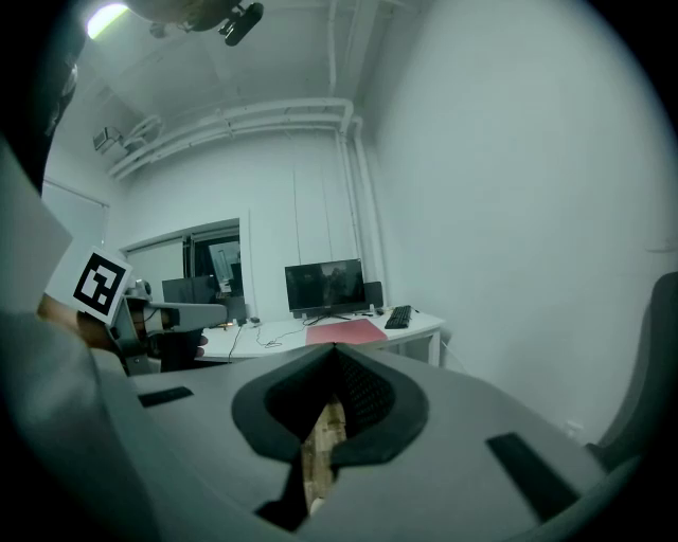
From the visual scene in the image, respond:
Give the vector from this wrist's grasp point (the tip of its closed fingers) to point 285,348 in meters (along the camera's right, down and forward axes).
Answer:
(-0.269, 0.399, 0.693)

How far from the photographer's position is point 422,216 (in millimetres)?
1152

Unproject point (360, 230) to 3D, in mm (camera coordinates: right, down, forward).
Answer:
(245, -358, 1557)

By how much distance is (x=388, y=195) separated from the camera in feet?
5.262

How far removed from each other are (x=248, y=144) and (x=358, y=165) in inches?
53.56

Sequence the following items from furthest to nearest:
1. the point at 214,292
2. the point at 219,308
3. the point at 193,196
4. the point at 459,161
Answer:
1. the point at 193,196
2. the point at 214,292
3. the point at 459,161
4. the point at 219,308

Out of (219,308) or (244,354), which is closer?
(219,308)

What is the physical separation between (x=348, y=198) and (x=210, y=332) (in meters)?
1.745

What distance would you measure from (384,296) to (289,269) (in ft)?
2.890

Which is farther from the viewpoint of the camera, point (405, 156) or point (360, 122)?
point (360, 122)

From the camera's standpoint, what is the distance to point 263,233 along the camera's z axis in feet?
4.848

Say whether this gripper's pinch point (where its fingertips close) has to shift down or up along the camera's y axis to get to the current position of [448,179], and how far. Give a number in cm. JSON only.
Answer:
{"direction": "up", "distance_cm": 61.1}

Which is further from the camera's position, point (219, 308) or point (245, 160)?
point (245, 160)

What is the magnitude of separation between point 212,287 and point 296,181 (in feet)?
4.260

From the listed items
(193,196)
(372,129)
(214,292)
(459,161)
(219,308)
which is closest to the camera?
(219,308)

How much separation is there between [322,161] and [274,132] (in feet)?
2.523

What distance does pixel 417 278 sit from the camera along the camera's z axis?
1.292 meters

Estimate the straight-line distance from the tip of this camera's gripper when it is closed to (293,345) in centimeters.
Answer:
85.5

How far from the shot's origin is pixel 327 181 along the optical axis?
1.587m

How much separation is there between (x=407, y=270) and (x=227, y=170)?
2.232 metres

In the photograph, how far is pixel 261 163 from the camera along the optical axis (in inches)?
59.81

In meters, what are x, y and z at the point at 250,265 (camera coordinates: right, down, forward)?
(-0.817, -0.010, 1.428)

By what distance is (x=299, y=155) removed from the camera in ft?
5.169

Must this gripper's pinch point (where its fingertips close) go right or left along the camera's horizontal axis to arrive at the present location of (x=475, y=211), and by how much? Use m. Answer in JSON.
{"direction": "right", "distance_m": 0.775}

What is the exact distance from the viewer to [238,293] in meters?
1.594

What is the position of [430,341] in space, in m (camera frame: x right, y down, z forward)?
(0.608, 0.484, 0.888)

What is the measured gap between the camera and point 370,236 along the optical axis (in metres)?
1.562
